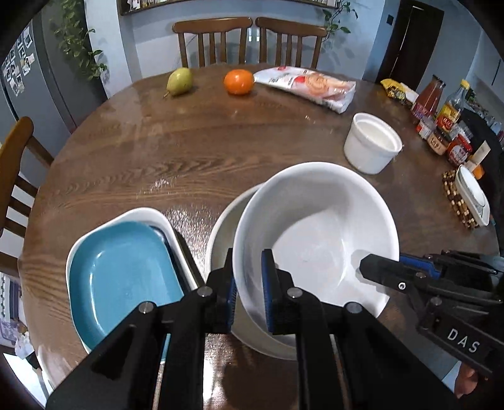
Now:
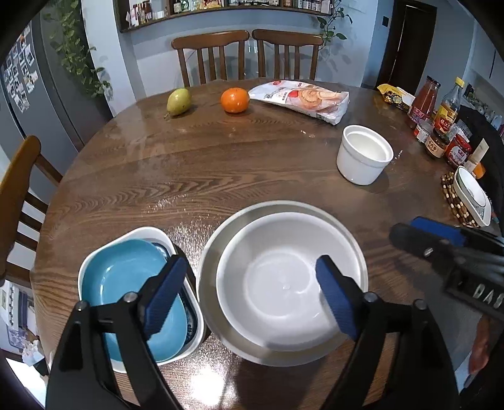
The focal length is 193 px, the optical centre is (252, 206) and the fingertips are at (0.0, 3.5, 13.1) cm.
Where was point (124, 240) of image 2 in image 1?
[118, 222]
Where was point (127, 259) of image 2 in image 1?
[121, 243]
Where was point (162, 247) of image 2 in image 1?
[159, 230]
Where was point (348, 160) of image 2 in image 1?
[357, 147]
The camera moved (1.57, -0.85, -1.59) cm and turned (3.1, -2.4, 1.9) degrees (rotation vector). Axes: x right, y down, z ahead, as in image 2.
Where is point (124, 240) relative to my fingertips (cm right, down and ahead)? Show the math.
Same point in image 1: (118, 222)
Lens distortion: too large to triangulate
Depth ≈ 18.3 cm
Right of the camera ≈ -14.6 cm
Down from the camera ≈ 3.9 cm
Offset = (right, down, depth) - fingertips = (-14.6, 3.9, 18.3) - (0.0, 3.5, 13.1) = (-14.6, 0.4, 5.2) cm
Would closing now pinch that exact spot? no
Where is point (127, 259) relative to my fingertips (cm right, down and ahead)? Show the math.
Same point in image 1: (121, 243)
Lens distortion: too large to triangulate
Depth ≈ 18.1 cm
Right of the camera ≈ -14.3 cm
Down from the camera ≈ 6.0 cm
Offset = (right, down, depth) - fingertips = (-14.3, 6.0, 18.1) - (0.0, 3.5, 13.1) = (-14.3, 2.5, 5.0) cm
Would closing now pinch that exact spot? no
